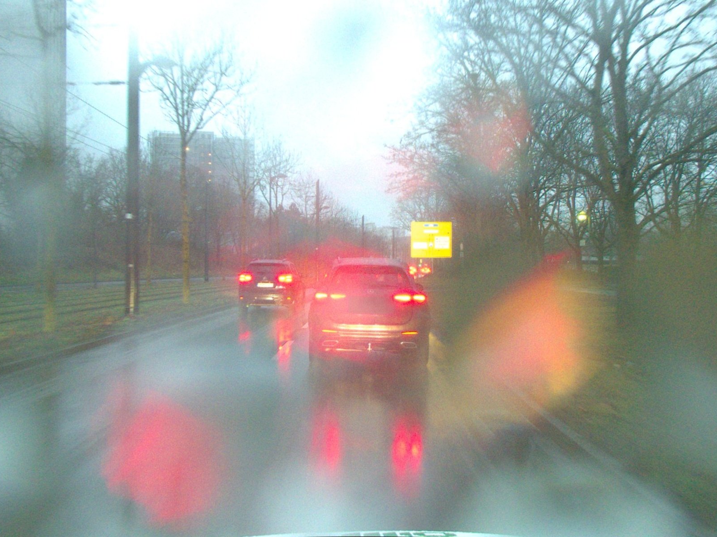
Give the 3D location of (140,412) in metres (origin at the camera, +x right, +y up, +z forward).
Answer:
(-2.22, -1.40, 7.40)

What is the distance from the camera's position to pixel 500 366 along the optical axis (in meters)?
10.4

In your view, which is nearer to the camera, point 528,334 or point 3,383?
point 3,383

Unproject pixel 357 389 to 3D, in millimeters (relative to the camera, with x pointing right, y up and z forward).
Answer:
(-9, -1600, 10040)

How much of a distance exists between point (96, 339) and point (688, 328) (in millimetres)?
12209

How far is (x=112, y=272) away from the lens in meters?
67.8

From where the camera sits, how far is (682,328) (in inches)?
623

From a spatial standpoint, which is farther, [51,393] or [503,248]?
[503,248]

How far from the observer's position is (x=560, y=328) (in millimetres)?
16312

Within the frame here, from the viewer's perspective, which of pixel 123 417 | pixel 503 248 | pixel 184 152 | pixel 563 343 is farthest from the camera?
pixel 503 248

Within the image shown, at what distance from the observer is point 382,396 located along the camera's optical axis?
1000 centimetres

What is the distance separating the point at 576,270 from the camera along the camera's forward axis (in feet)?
205

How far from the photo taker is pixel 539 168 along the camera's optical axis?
82.8 ft

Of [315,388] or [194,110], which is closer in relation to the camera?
[315,388]

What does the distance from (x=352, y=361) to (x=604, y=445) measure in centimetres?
480

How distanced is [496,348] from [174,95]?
14.9 metres

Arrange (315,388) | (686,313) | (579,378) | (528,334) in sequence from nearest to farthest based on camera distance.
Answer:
1. (579,378)
2. (315,388)
3. (528,334)
4. (686,313)

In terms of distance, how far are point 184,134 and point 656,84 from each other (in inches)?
574

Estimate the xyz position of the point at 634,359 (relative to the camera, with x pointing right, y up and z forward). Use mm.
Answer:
(4184, -1318, 10967)

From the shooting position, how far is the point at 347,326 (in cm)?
1010

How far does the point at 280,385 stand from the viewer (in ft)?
31.8

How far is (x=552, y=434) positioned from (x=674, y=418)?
1104 mm

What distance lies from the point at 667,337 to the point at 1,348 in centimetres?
1176
